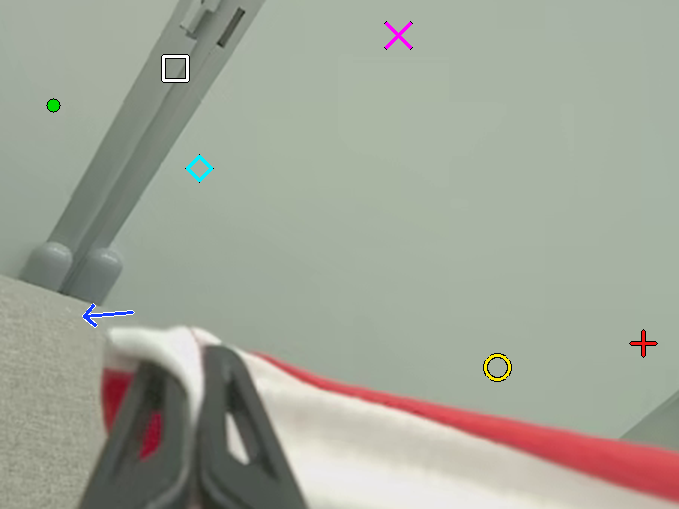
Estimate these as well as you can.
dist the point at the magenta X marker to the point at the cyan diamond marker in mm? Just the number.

204

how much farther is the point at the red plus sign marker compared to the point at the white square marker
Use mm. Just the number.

495

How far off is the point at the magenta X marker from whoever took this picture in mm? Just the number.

680

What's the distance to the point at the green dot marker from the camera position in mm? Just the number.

568

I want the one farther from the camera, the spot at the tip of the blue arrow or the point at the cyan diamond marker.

point at the cyan diamond marker

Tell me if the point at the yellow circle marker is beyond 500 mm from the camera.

Yes.

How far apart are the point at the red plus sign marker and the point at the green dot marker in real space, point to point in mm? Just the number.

854

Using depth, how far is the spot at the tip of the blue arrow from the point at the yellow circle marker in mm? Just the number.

733

